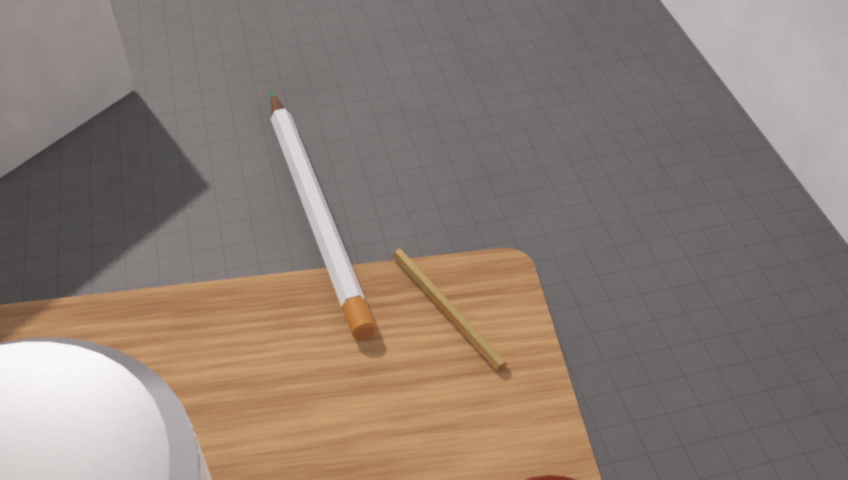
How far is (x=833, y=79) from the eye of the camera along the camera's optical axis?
42.0 cm

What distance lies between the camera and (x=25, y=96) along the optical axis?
35.8 centimetres

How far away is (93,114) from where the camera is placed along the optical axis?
15.40 inches

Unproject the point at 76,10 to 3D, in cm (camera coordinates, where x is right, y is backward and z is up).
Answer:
(-14.0, -35.9, 9.2)

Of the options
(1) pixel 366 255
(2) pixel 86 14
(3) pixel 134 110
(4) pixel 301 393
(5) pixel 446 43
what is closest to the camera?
(4) pixel 301 393

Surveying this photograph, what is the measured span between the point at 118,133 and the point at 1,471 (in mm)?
263

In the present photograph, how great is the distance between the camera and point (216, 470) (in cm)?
27.9

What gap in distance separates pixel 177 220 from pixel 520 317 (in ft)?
0.460

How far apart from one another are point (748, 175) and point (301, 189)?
0.604 ft

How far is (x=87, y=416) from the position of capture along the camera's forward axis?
0.152 m

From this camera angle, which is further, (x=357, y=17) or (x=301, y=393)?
(x=357, y=17)

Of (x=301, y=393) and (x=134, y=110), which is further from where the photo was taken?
(x=134, y=110)

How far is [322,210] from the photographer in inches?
13.49

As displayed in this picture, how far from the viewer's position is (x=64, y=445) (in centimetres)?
14.9

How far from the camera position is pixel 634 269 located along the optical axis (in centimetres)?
33.7

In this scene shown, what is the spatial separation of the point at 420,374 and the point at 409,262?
0.153 feet

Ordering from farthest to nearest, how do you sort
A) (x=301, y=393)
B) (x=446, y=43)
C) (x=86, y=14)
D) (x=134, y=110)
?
(x=446, y=43)
(x=134, y=110)
(x=86, y=14)
(x=301, y=393)

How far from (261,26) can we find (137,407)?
318mm

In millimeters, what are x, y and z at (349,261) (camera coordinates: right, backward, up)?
(-28, -330, -8)

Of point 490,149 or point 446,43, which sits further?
point 446,43

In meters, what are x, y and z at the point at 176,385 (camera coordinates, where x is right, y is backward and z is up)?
(-0.083, -0.300, -0.049)

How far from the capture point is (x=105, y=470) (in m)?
0.146

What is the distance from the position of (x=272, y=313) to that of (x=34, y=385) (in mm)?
164
